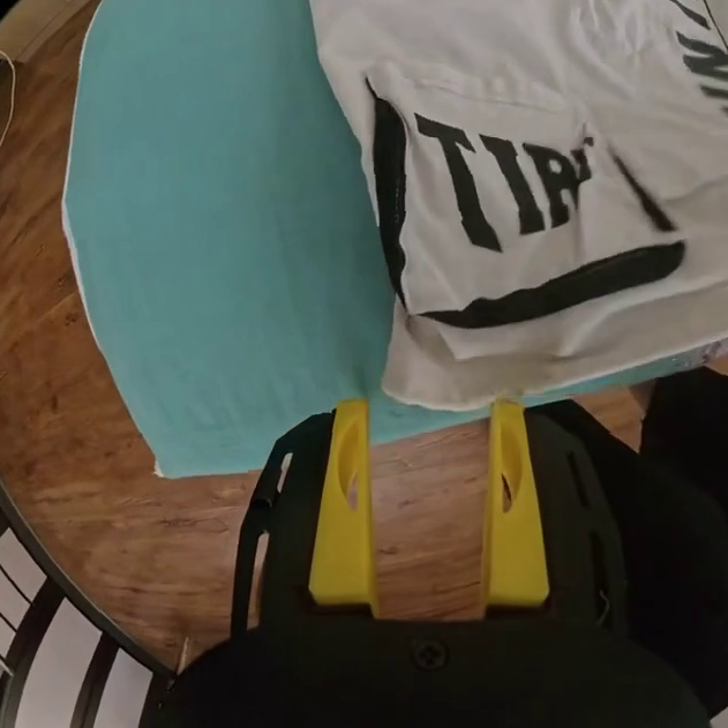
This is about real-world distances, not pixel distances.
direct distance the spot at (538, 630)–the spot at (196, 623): 2.51 m
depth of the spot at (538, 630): 0.04 m
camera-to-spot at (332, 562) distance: 0.07 m
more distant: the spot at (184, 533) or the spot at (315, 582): the spot at (184, 533)
